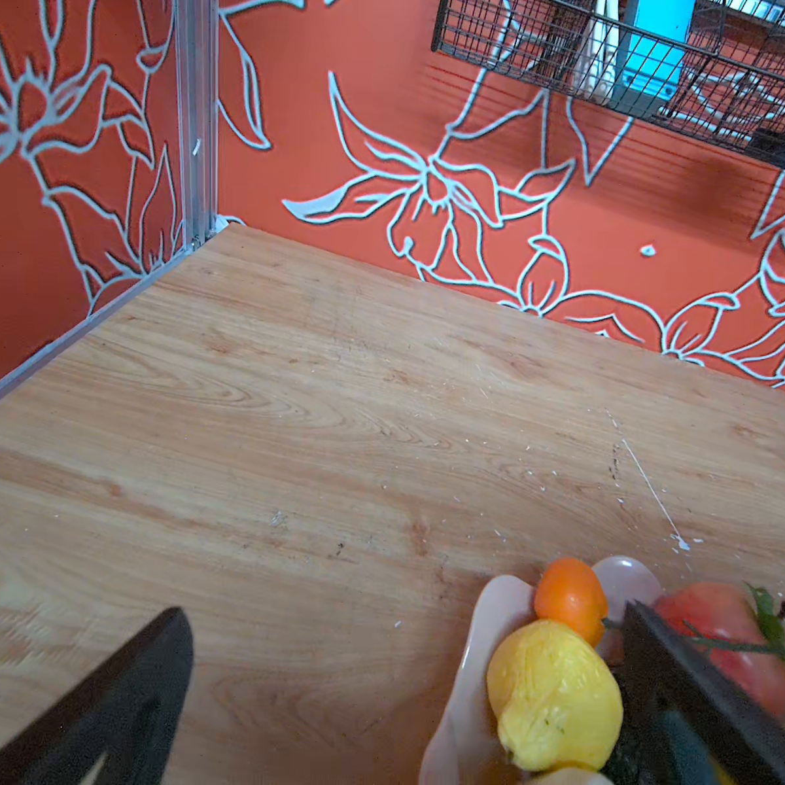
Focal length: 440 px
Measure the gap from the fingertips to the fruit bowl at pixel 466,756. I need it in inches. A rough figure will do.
6 in.

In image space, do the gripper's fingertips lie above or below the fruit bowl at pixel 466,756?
Above.

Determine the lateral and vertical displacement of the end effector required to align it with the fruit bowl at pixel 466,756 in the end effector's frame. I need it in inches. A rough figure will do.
Right 1 in, then down 5 in.

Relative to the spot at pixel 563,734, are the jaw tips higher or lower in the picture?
Higher.

